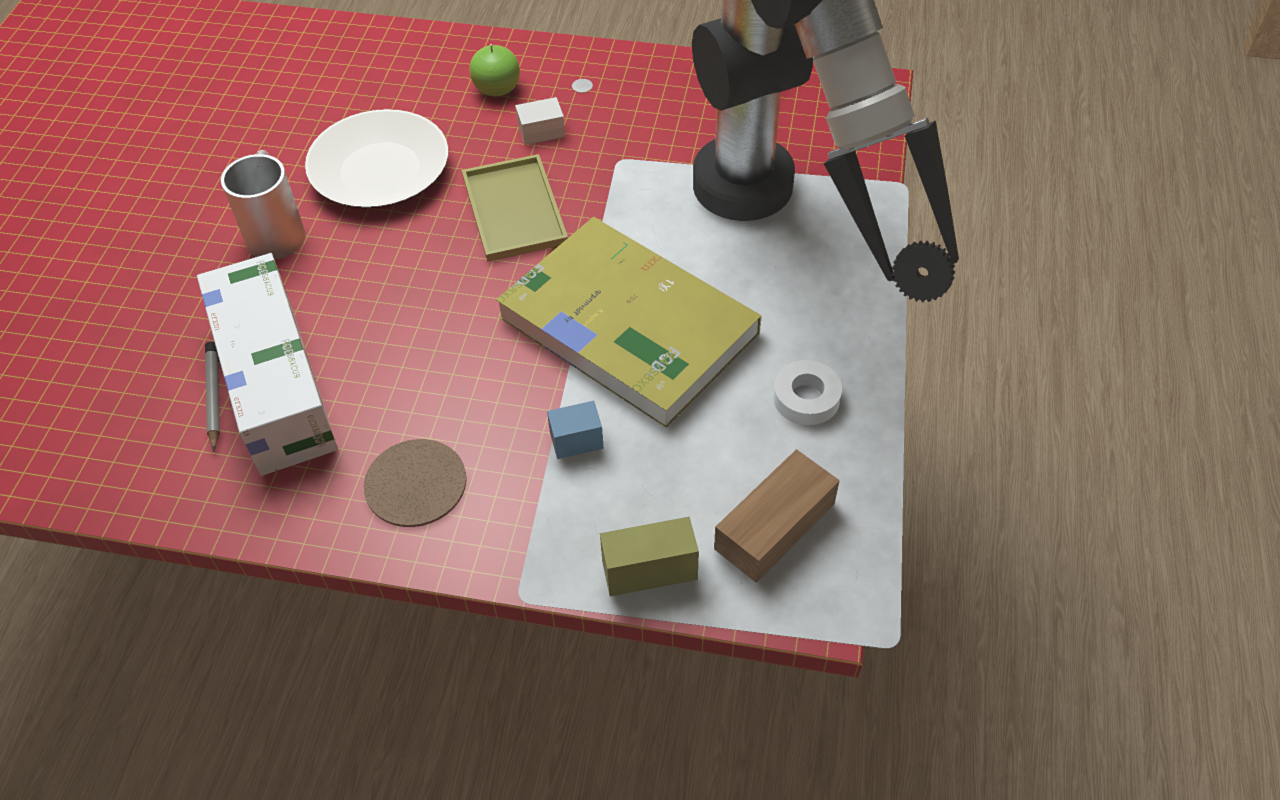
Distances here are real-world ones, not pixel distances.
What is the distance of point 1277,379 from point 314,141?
5.559 ft

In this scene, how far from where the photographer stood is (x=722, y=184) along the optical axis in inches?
52.10

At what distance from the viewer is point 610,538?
40.99 inches

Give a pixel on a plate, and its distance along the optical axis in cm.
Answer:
[376,158], 140.5 cm

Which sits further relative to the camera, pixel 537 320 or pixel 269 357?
pixel 537 320

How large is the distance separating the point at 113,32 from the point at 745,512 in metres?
1.09

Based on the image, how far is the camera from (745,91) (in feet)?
3.93

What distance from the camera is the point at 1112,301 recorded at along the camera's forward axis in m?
2.25

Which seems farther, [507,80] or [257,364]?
[507,80]

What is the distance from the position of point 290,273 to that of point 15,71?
0.54 m

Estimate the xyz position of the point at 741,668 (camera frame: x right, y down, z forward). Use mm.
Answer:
(154, 406, 1823)

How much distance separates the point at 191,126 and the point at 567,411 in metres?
0.66

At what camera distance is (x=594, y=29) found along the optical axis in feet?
9.07

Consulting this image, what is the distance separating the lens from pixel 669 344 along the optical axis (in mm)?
1197

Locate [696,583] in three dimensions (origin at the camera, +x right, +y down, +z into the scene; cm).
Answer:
(5.0, 16.3, 107.1)

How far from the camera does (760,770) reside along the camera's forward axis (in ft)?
5.67

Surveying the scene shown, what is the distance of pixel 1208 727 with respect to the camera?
1755 mm

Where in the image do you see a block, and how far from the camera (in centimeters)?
(575,429), 112.8 centimeters

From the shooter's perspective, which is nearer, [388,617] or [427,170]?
[427,170]
